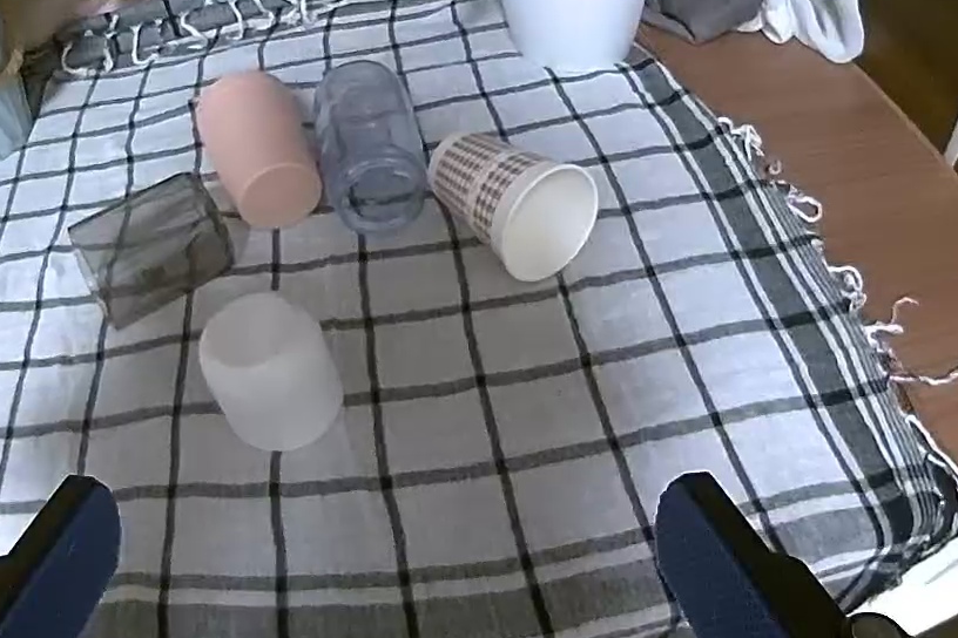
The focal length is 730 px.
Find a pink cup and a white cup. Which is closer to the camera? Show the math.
Pink cup: pixel (248, 119), depth ≈ 47.2 cm
White cup: pixel (528, 203), depth ≈ 38.5 cm
Comparison: 38.5 < 47.2
Closer to the camera: white cup
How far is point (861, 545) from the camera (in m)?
0.282
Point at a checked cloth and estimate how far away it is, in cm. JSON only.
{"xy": [450, 558], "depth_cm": 32.0}
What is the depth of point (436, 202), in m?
0.483
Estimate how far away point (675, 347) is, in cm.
37.7
